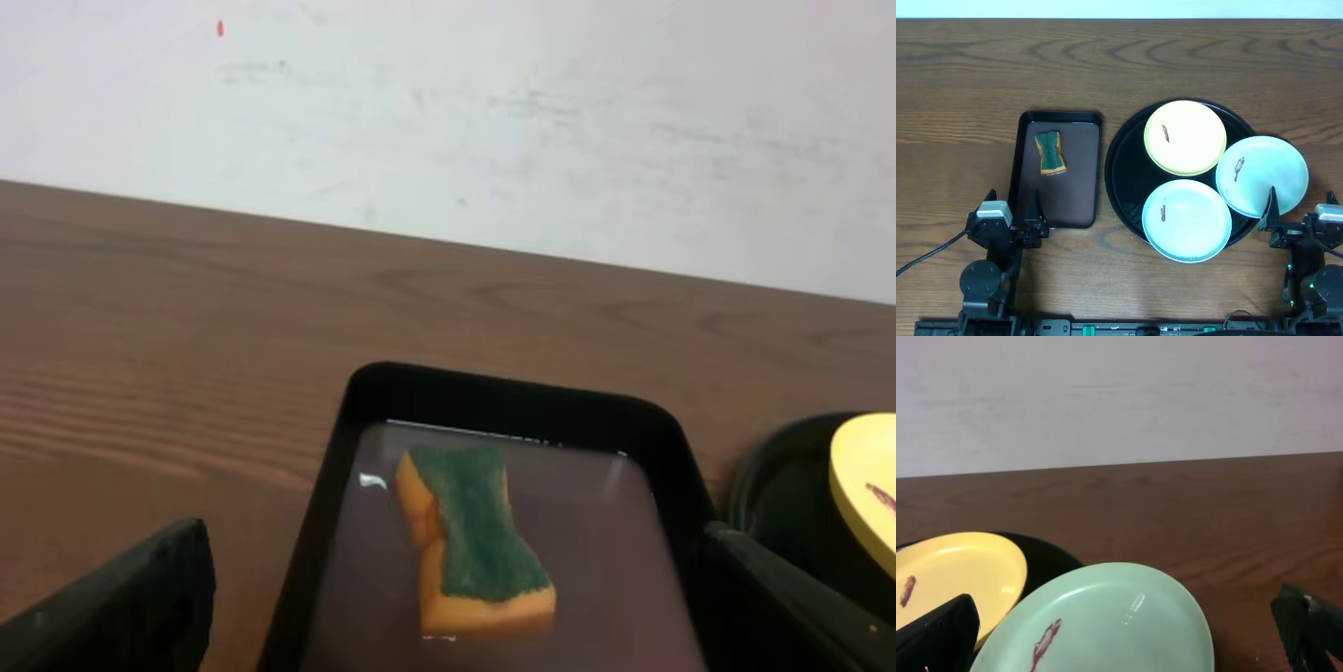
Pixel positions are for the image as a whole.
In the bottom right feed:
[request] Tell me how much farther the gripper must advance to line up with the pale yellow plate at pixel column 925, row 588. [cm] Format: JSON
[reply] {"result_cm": 18.2}
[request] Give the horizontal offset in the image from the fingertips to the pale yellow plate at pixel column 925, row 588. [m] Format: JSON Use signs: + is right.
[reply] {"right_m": -0.209}
